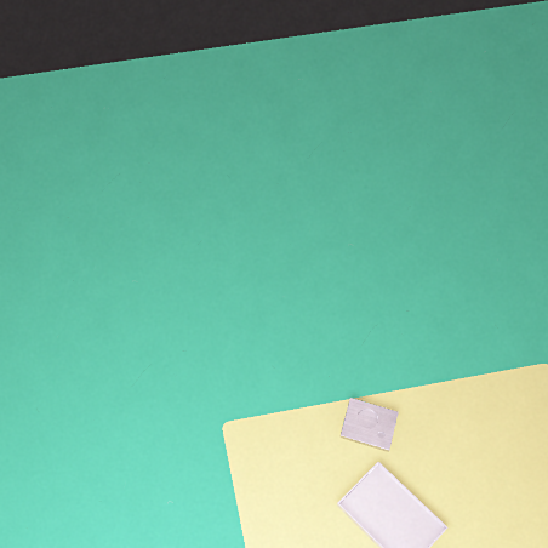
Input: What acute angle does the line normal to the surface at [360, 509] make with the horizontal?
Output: Approximately 90 degrees
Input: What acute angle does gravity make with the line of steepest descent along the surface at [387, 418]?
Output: Approximately 90 degrees
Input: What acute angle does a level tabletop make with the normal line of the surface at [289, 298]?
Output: Approximately 90 degrees
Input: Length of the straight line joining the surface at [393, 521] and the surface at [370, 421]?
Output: Approximately 12.8 cm
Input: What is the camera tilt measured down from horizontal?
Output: Approximately 62 degrees
